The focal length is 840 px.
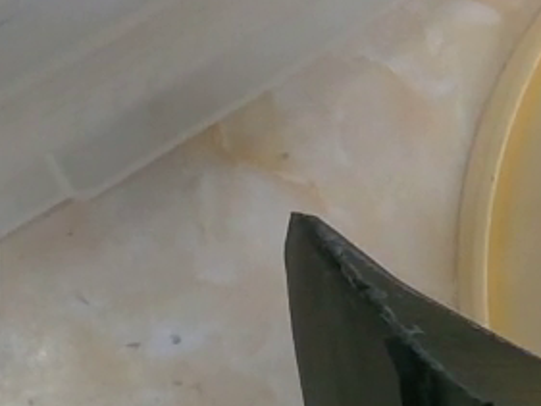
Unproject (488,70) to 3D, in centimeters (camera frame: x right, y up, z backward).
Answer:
(6.6, 4.1, -26.3)

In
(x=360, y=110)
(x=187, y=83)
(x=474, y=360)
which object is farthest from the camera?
(x=360, y=110)

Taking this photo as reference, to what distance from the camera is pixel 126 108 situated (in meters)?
0.223

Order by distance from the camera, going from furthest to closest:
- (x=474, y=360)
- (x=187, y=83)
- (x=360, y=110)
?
(x=360, y=110) > (x=187, y=83) > (x=474, y=360)

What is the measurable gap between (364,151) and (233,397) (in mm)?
81

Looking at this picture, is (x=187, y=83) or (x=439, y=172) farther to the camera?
(x=439, y=172)

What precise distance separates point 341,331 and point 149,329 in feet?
0.439

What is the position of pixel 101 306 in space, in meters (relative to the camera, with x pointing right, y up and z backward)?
(-0.047, -0.028, -0.228)

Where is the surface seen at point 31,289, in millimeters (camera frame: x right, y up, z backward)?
(-64, -23, -220)

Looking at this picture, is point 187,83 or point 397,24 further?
point 397,24

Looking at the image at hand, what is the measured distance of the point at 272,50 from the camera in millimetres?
236

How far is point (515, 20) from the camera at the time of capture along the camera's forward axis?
0.264 metres

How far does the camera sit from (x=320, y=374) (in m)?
0.123

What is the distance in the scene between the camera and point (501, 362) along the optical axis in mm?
88

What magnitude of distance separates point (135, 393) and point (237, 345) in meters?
0.032

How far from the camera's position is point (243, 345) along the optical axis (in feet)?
0.805

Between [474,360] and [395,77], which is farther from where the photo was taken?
[395,77]

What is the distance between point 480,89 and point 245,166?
3.12 inches

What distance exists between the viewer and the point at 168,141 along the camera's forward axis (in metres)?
0.229

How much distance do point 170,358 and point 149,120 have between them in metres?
0.067

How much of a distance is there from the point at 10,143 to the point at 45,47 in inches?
1.06

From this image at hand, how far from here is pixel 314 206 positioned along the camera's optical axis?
0.813 feet

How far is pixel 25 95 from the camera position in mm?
212
